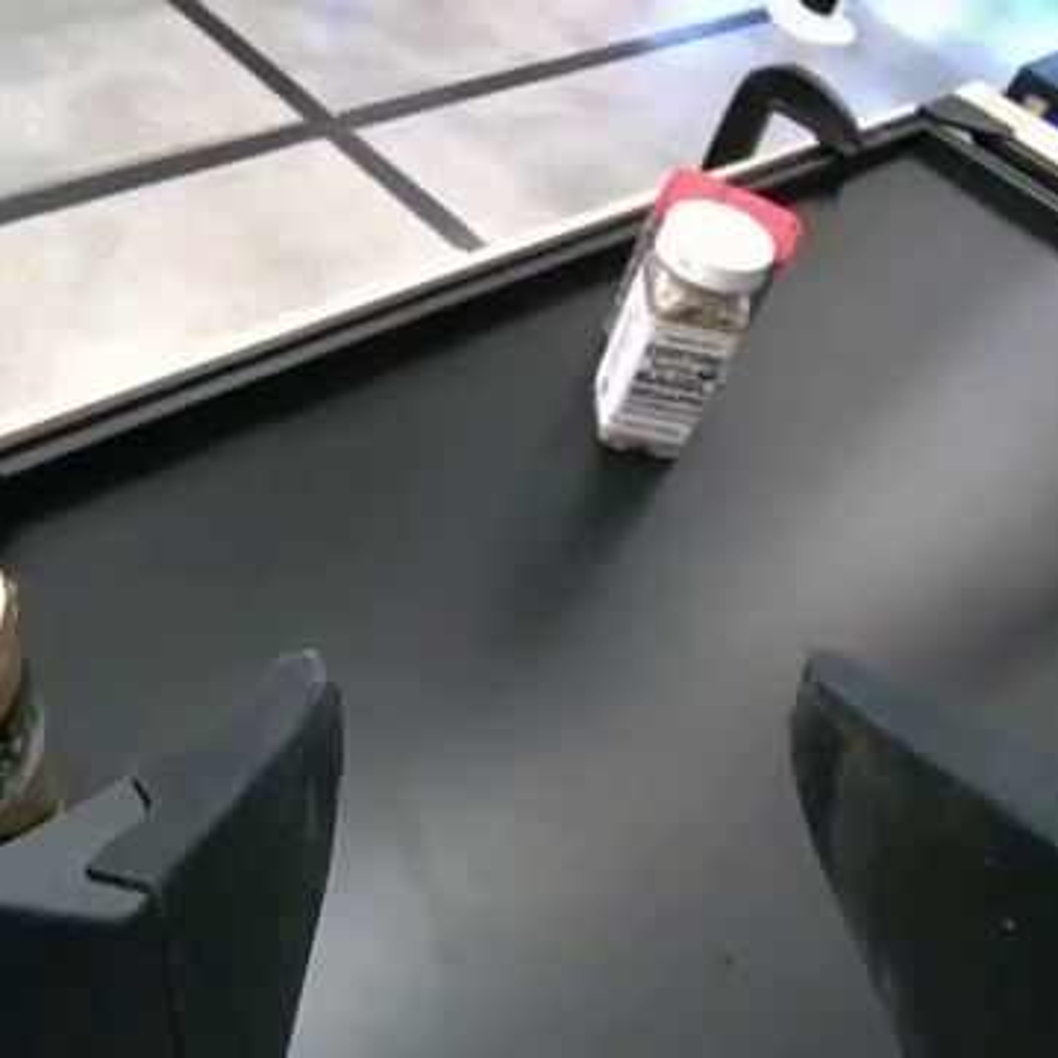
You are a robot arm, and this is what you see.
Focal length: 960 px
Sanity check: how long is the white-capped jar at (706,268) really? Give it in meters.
~0.109m

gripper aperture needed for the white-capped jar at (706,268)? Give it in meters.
~0.050m

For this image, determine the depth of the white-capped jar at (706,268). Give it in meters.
~0.366m

